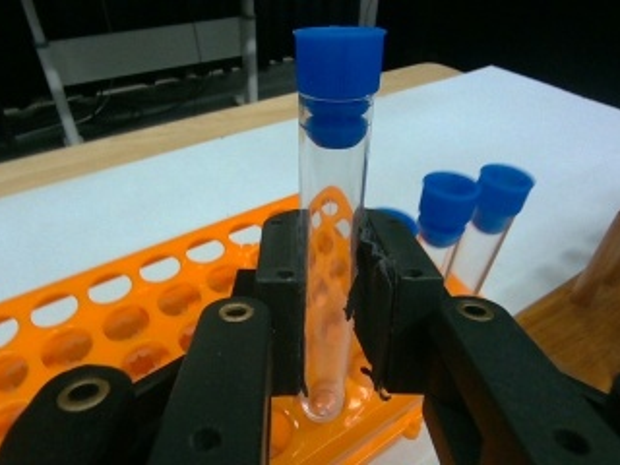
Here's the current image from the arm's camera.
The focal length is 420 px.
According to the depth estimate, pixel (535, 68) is 107.1 cm from the camera.
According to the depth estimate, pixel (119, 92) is 196.5 cm from the camera.
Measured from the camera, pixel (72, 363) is 15.3 cm away.
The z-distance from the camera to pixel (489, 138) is 41.1 cm.
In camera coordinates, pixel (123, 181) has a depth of 32.6 cm.
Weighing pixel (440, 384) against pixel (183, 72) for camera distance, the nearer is pixel (440, 384).
